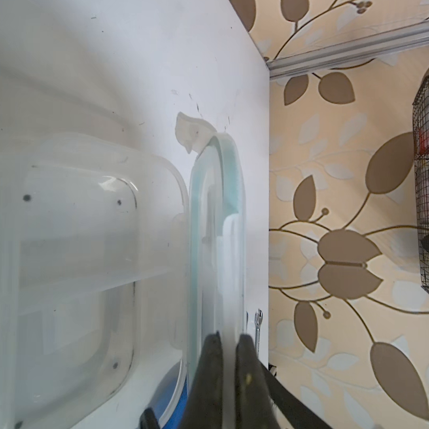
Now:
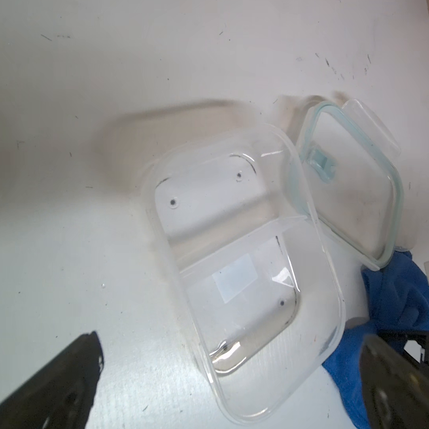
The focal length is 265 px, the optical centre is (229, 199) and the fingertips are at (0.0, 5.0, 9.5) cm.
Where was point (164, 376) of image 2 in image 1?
out of view
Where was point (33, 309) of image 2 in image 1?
out of view
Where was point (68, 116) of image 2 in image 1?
out of view
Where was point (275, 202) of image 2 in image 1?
[146, 247]
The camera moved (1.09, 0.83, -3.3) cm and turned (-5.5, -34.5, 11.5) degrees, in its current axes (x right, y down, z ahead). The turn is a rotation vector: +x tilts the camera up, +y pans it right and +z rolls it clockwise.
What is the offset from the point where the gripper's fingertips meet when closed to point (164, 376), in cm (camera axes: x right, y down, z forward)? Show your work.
Same point in image 1: out of view, so can't triangulate
Estimated depth ≈ 21.5 cm
Right of the camera ≈ -5.3 cm
Down from the camera ≈ 13.4 cm
Offset = (right, down, depth) − fingertips = (-5.3, 13.4, 21.5) − (0.0, 5.0, 9.5) = (-5.3, 8.4, 12.0) cm
If I closed now, would that point be between the fingertips? no
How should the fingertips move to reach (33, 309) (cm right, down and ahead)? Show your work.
Same point in image 1: out of view, so can't triangulate
Estimated depth ≈ 17.8 cm
Right of the camera ≈ -13.2 cm
Down from the camera ≈ 6.9 cm
Offset = (right, down, depth) − fingertips = (-13.2, 6.9, 17.8) − (0.0, 5.0, 9.5) = (-13.2, 1.9, 8.3) cm
If I closed now, would that point be between the fingertips? no
